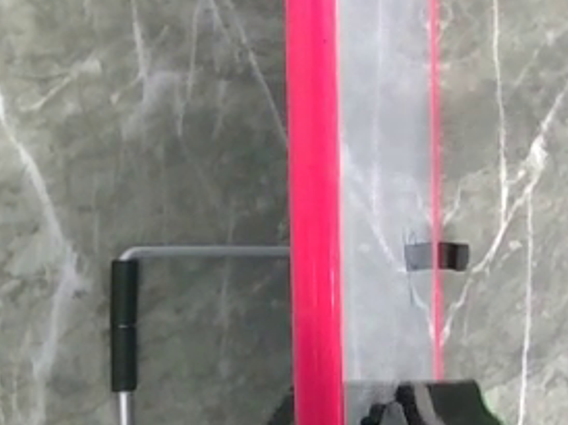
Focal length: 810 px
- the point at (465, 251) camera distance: 42.3 cm
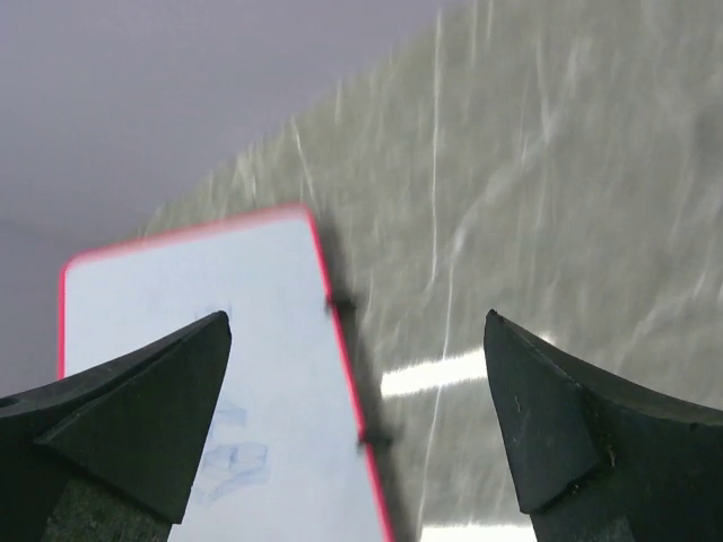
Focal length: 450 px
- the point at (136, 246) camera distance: 52.6 cm
